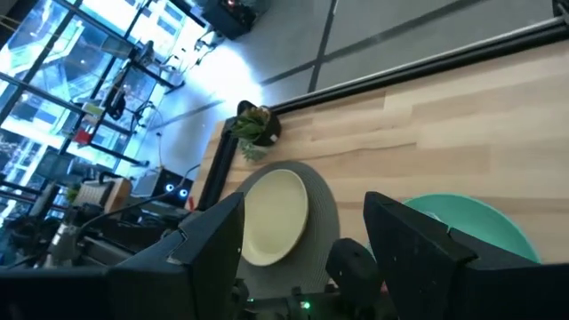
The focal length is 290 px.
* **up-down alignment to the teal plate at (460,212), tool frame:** down 0.134 meters
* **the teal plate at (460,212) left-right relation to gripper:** right
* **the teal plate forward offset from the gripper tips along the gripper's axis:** 0.219 meters
